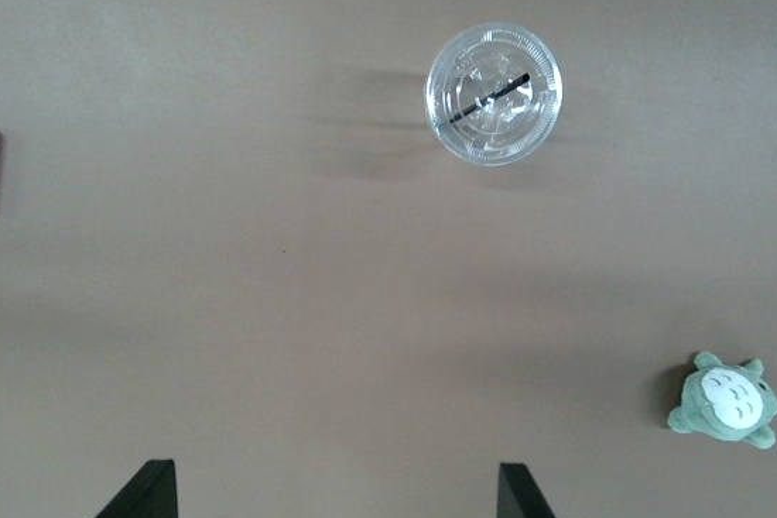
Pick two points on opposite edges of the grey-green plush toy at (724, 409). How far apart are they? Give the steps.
Physical size ≈ 7.4 cm
Opposite edges: (720, 437), (733, 366)
Size in pixels = sqrt((733 - 720)^2 + (437 - 366)^2) = 72 px
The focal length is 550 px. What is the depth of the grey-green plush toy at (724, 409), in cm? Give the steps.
Distance = focal length * physical size / size in pixels = 550 * 7.4 / 72 = 56.5 cm
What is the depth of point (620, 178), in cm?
54.8
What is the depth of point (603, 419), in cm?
60.9
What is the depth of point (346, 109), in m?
0.527
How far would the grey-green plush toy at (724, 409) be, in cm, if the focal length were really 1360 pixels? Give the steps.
Distance = focal length * physical size / size in pixels = 1360 * 7.4 / 72 = 139.8 cm
